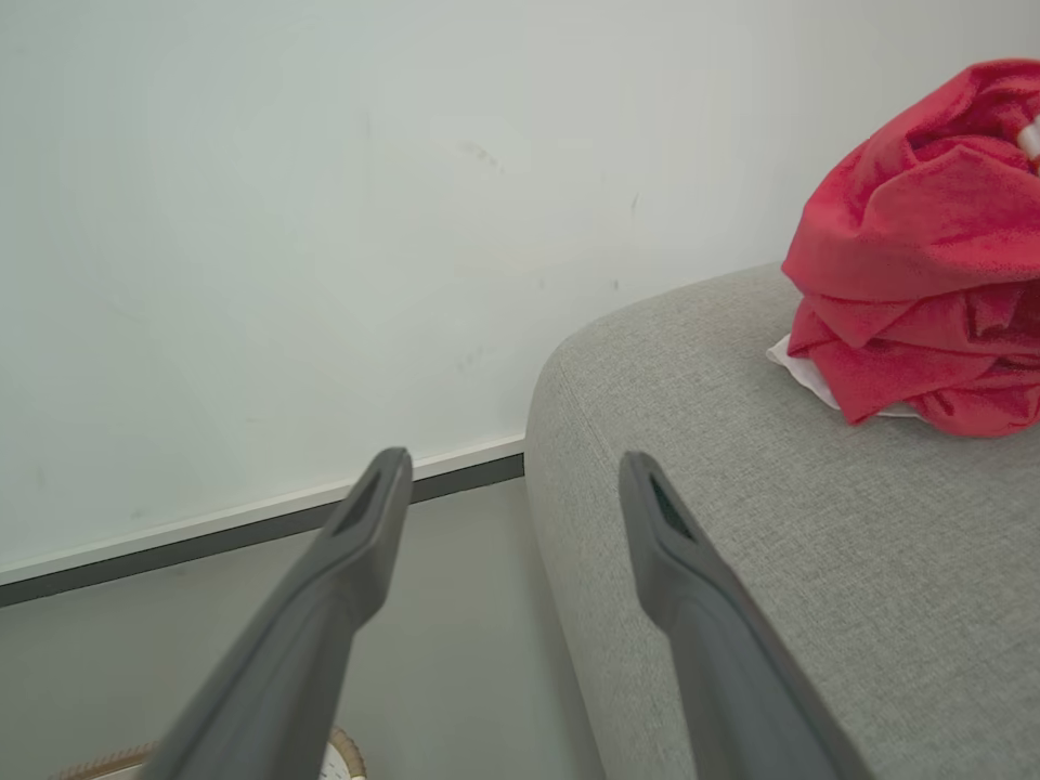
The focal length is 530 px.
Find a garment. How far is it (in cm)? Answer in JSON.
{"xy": [939, 267], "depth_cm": 16.4}
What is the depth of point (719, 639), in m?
0.07
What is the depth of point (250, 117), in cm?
48.8
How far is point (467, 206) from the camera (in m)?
0.56
